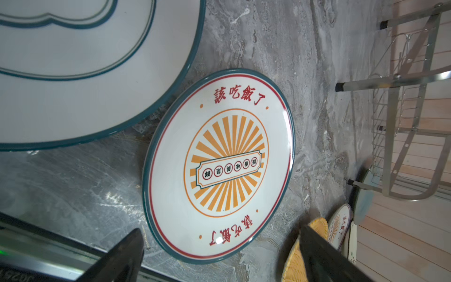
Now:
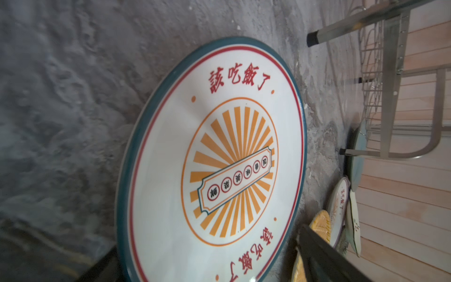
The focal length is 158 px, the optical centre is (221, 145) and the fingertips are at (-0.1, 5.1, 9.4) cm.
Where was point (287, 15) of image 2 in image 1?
[325, 69]
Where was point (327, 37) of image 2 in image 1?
[351, 88]
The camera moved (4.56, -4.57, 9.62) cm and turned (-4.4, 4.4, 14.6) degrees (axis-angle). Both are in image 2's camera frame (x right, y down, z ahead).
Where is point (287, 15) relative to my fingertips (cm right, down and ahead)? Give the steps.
In image 1: (325, 69)
Lens distortion: small
With the camera's turn undone = (325, 69) rotated by (4.4, -4.4, -14.6) degrees = (289, 34)
Disparity in y = 34 - 15 = 19 px
Pixels from centre = 34 - 145 = -111 px
Depth = (focal length × move down - pixels from centre × move ahead) / disparity = (158 × (-4.57) - (-111) × 9.62) / 19 = (-722.06 - (-1067.82)) / 19 = 345.76 / 19 = 18.2 cm
Right of the camera ≈ 7.7 cm
Down from the camera ≈ -13.9 cm
From the fingertips = (right, down, depth) - fingertips = (7.7, -13.9, 18.2) - (-0.1, 5.1, 9.4) = (7.8, -19.0, 8.8) cm
Is that point where the fingertips would close? no
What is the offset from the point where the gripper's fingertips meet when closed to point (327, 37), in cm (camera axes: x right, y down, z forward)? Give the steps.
In image 1: (351, 88)
Lens distortion: small, but non-square pixels can throw off triangulation
Depth by eye ≈ 20.4 cm
Right of the camera ≈ 13.7 cm
Down from the camera ≈ -13.0 cm
From the fingertips = (right, down, depth) - fingertips = (13.7, -13.0, 20.4) - (-0.1, 5.1, 9.4) = (13.8, -18.1, 11.0) cm
Is that point where the fingertips would close? no
